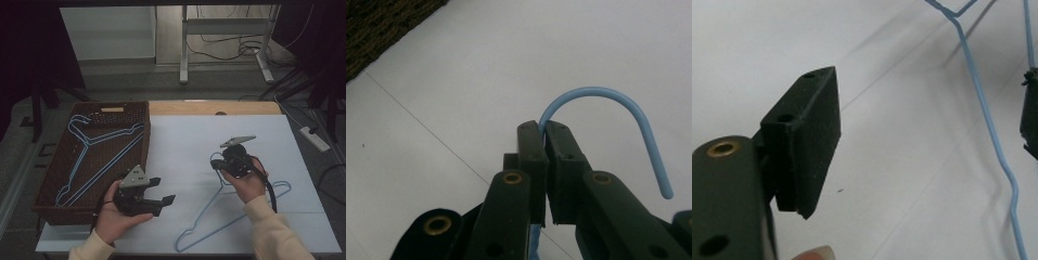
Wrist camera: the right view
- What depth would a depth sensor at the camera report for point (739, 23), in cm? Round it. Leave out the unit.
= 30
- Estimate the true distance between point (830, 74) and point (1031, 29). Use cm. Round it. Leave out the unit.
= 31
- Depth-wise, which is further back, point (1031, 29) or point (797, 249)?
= point (1031, 29)
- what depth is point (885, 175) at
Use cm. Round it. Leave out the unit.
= 23
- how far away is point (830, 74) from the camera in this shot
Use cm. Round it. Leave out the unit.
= 11
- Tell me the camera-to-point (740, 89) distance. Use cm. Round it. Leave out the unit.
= 26
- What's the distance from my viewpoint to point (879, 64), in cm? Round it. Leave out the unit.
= 29
